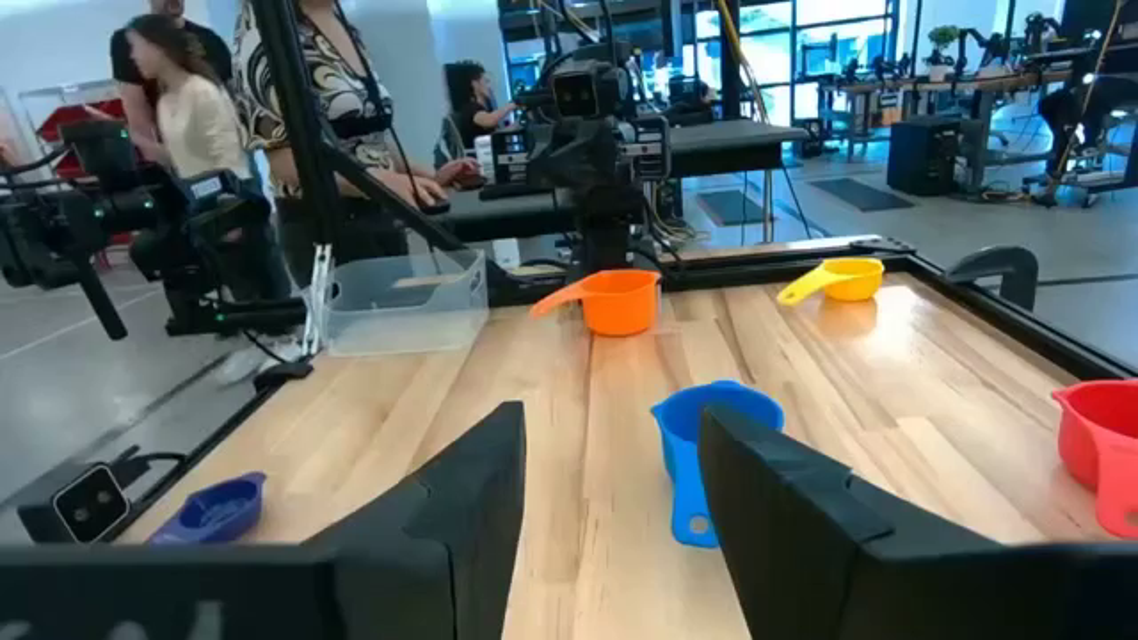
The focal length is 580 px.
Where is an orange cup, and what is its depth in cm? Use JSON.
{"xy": [614, 310], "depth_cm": 61.8}
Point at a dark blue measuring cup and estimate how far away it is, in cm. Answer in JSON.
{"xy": [216, 518], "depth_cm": 39.3}
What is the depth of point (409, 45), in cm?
487.4
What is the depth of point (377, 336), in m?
0.671
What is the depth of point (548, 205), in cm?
110.7
